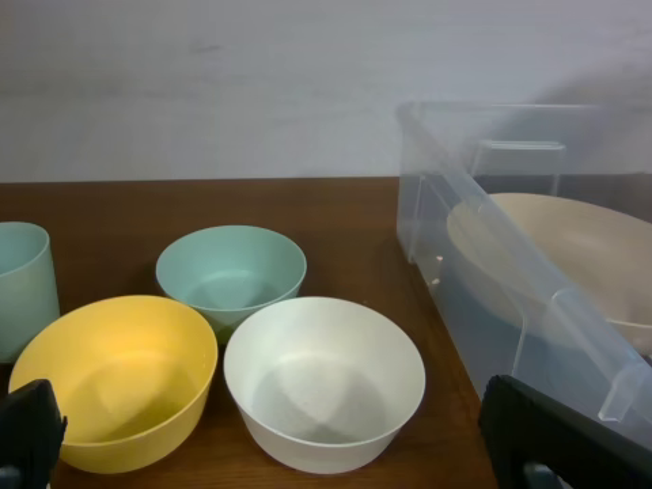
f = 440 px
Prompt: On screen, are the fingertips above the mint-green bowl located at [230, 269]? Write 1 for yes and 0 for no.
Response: 0.

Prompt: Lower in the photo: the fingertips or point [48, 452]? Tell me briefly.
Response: Point [48, 452] is lower in the photo.

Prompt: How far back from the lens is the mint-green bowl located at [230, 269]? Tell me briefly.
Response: Around 415 mm.

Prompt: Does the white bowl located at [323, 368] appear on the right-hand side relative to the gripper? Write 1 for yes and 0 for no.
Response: 1

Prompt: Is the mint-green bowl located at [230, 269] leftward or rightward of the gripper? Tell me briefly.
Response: That's left.

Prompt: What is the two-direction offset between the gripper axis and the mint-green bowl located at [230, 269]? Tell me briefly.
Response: The gripper should go 42 mm left and 131 mm down.

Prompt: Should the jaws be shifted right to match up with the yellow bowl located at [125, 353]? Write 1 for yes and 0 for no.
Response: 0

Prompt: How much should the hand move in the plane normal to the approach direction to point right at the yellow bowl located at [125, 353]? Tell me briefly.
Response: You'd move 109 mm left and 140 mm down.

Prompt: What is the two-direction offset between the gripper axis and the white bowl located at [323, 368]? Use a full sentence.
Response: It's 35 mm right and 147 mm down in the gripper's frame.

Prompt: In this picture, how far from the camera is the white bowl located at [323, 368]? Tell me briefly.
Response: Roughly 317 mm from the viewpoint.

